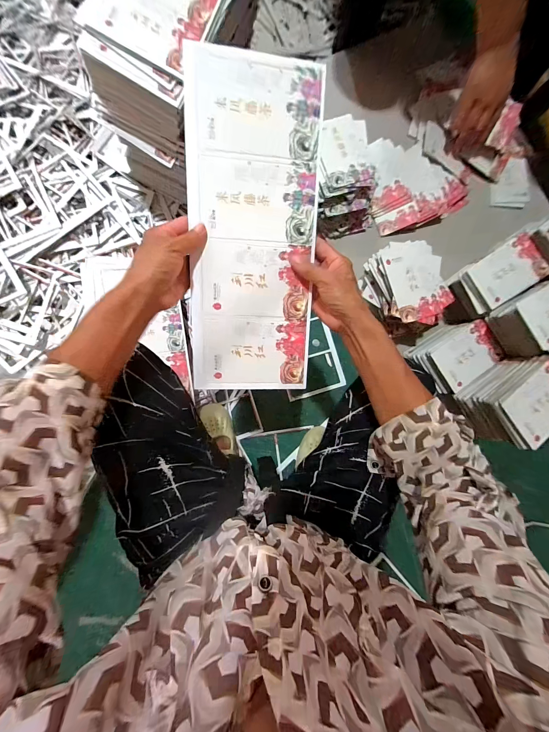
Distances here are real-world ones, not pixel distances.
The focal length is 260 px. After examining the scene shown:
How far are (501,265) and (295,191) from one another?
1.416ft

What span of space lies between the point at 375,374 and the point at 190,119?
0.365m

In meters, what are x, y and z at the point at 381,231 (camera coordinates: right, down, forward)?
(0.241, -0.302, 0.583)

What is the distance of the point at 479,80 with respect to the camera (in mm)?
486

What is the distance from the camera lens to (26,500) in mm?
198

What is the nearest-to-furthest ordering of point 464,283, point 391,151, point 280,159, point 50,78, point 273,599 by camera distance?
1. point 273,599
2. point 280,159
3. point 464,283
4. point 391,151
5. point 50,78

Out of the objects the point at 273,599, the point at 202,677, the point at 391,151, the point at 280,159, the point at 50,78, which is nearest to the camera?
the point at 202,677

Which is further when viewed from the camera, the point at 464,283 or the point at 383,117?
the point at 383,117

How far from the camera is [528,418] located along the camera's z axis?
0.398 metres

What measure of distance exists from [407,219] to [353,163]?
0.173 m

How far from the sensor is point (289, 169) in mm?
317

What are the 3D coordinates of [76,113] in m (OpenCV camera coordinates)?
(-0.491, -0.625, 0.641)

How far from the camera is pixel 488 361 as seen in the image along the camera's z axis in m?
0.507

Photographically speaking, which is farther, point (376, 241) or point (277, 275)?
point (376, 241)

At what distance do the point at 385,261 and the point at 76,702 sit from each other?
60.0cm

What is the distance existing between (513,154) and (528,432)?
69.8cm

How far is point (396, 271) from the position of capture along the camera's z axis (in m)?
0.485

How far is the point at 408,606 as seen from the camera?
0.652 feet

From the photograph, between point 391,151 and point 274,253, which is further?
point 391,151

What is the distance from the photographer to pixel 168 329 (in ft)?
1.905

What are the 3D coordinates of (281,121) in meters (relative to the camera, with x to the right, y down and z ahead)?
(0.008, -0.290, 0.306)

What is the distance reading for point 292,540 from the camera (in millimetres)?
286

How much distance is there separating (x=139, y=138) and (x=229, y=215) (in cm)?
37.3
